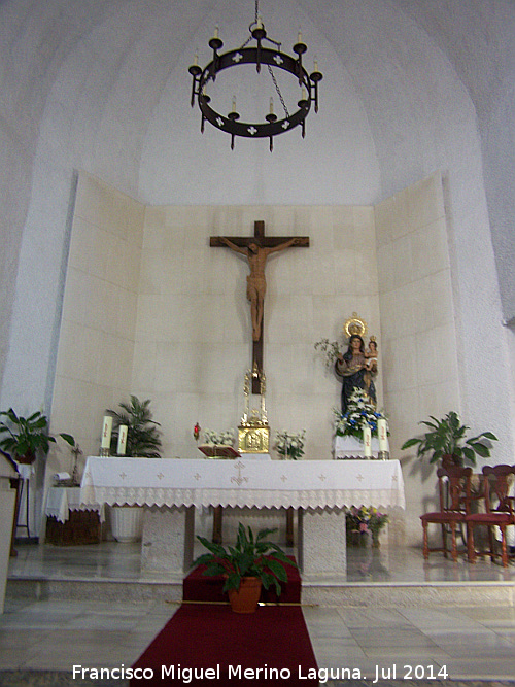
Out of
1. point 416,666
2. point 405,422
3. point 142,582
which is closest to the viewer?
point 416,666

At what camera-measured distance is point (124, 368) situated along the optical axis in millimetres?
8477

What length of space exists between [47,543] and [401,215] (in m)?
7.09

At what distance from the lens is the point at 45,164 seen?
8102 millimetres

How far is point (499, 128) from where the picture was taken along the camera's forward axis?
7301mm

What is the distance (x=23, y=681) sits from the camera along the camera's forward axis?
8.59 feet

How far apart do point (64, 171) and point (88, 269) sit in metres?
1.61

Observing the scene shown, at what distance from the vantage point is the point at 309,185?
9.48 meters

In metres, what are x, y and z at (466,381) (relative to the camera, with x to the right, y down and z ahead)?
(2.86, 0.52, 7.33)

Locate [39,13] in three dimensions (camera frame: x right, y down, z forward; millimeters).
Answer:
(-2958, -4475, 7266)

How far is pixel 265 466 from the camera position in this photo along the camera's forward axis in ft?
15.5

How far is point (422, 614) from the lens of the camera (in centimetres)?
405

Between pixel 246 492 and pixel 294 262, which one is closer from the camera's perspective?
pixel 246 492

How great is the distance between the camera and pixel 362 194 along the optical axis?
9.39m

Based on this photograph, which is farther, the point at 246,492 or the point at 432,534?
the point at 432,534

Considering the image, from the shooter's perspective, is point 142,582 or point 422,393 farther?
point 422,393

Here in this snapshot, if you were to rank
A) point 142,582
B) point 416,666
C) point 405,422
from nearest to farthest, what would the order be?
point 416,666 < point 142,582 < point 405,422

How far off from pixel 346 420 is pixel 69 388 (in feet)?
12.8

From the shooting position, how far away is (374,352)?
796 centimetres

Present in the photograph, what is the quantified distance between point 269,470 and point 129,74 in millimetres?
7540

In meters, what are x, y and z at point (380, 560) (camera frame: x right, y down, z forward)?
(1.34, 2.36, 5.80)

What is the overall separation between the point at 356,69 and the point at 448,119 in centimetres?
217

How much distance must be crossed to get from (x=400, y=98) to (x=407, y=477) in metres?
6.20
